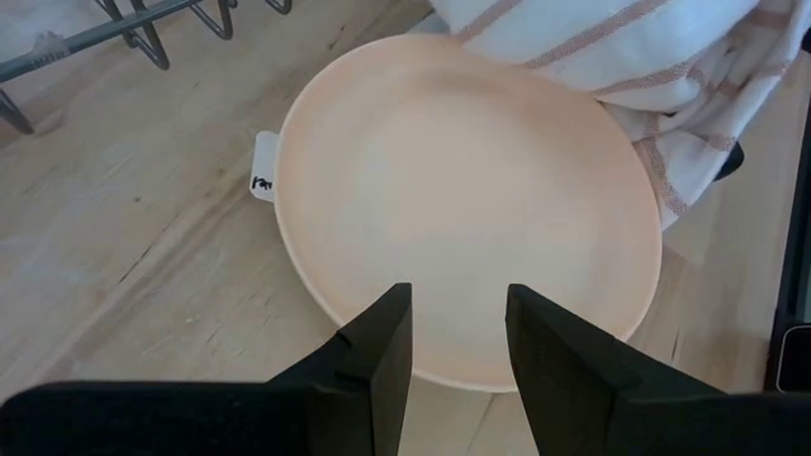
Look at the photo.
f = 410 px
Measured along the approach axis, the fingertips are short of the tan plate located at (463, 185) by 12.5 centimeters.
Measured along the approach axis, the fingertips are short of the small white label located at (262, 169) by 12.1 centimeters.
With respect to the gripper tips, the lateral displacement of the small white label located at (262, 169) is 8.9 centimeters to the left.
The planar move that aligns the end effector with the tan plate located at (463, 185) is 1.9 centimeters to the right and 0.2 centimeters up.
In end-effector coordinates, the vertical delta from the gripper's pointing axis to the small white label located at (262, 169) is 1.2 centimeters up.
